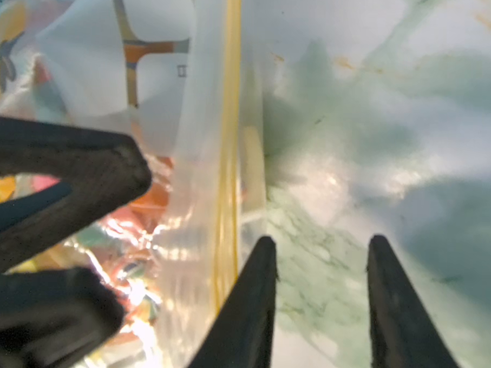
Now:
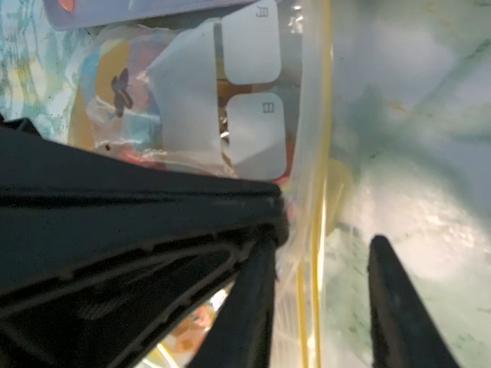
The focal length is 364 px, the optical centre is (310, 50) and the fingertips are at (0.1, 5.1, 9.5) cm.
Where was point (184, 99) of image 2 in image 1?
[86, 65]
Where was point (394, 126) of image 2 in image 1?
[340, 86]
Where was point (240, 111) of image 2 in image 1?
[150, 75]
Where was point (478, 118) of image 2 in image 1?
[432, 70]
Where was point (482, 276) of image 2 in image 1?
[435, 245]
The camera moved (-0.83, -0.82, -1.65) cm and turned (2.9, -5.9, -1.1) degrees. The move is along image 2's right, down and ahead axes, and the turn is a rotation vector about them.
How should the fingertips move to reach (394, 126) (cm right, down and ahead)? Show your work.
Match in image 1: (340, 86)
Lens distortion: small, but non-square pixels can throw off triangulation
Estimated depth ≈ 12.2 cm
Right of the camera = (x − centre x) × depth ÷ focal length = (394 − 310) × 12.2 ÷ 364 = 2.8 cm
Down from the camera = (y − centre y) × depth ÷ focal length = (126 − 50) × 12.2 ÷ 364 = 2.5 cm
Offset = (right, down, depth) − fingertips = (2.8, 2.5, 12.2) − (0.1, 5.1, 9.5) = (2.7, -2.6, 2.7) cm
Between the fingers? no
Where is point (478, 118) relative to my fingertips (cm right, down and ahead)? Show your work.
Match in image 1: (432, 70)
Lens distortion: small, but non-square pixels can throw off triangulation
Estimated depth ≈ 10.5 cm
Right of the camera ≈ 4.8 cm
Down from the camera ≈ 1.8 cm
Offset = (right, down, depth) − fingertips = (4.8, 1.8, 10.5) − (0.1, 5.1, 9.5) = (4.7, -3.3, 1.0) cm
Between the fingers? no
